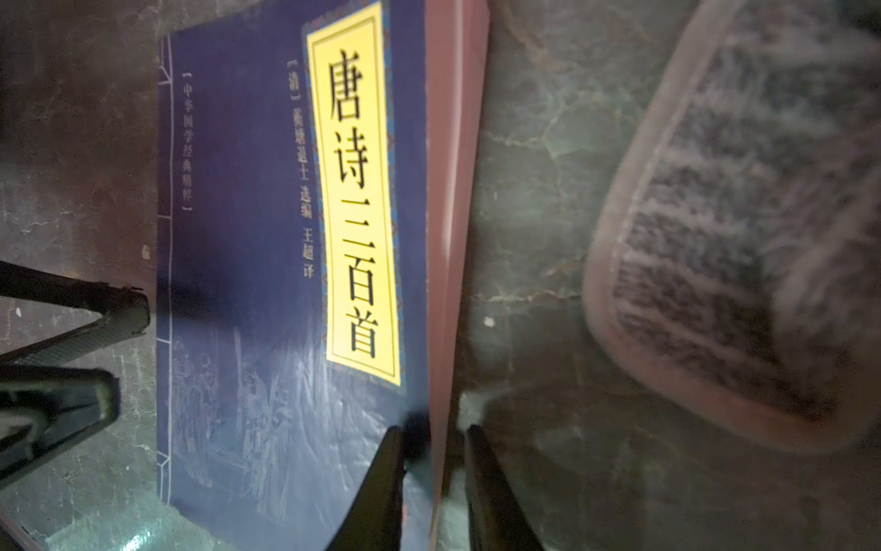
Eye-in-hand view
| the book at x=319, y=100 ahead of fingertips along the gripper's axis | 38 millimetres |
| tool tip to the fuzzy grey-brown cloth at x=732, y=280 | 89 millimetres |
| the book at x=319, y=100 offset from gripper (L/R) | left by 35 millimetres |
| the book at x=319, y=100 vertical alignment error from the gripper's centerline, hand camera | up by 89 millimetres |
